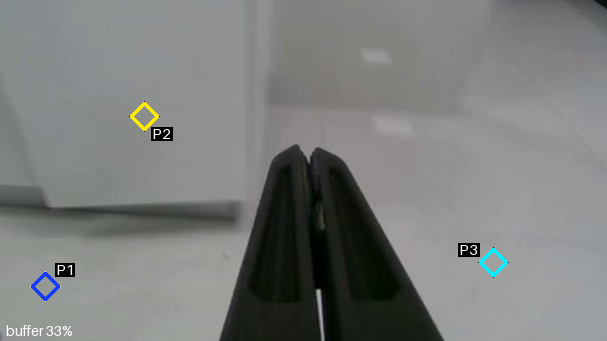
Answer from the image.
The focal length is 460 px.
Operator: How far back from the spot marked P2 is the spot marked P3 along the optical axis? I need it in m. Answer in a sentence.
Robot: The difference in camera distance, the spot marked P3 minus the spot marked P2, is 0.190m.
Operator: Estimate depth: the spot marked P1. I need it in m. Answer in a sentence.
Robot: The distance between the camera and the spot marked P1 comes out to 0.848m.
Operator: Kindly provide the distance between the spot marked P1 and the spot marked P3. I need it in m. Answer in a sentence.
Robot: The segment joining the spot marked P1 and the spot marked P3 has a length of 0.885m.
